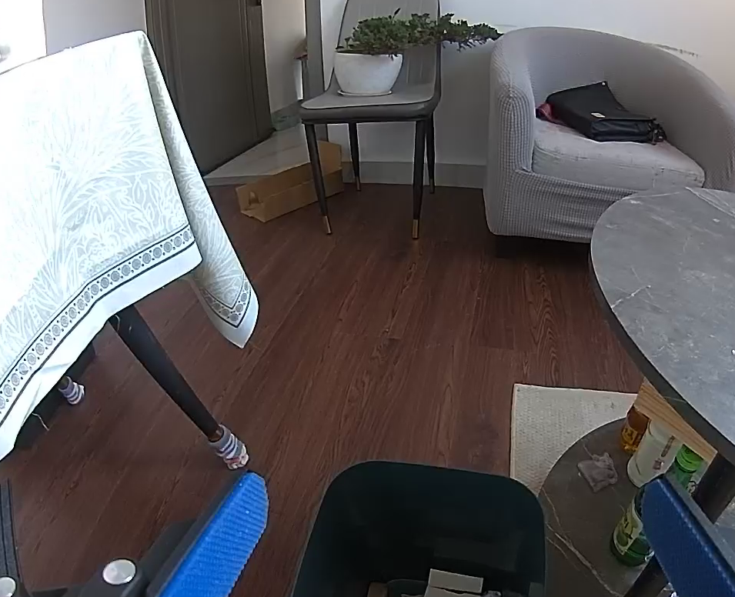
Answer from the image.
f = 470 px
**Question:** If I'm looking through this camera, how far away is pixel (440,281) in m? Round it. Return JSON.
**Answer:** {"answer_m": 1.3}

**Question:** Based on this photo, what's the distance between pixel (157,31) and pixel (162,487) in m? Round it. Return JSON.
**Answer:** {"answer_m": 2.0}

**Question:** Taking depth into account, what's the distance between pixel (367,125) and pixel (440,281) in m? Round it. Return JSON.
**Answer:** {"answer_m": 0.9}

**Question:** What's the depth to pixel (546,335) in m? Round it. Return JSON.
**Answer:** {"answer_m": 1.0}

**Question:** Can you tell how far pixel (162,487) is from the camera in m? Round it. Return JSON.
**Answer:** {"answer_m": 0.8}

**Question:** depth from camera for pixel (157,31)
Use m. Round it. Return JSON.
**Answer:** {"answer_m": 1.8}

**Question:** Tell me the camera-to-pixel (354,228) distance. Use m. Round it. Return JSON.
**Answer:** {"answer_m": 1.6}

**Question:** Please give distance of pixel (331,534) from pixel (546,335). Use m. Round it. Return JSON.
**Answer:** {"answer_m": 0.8}

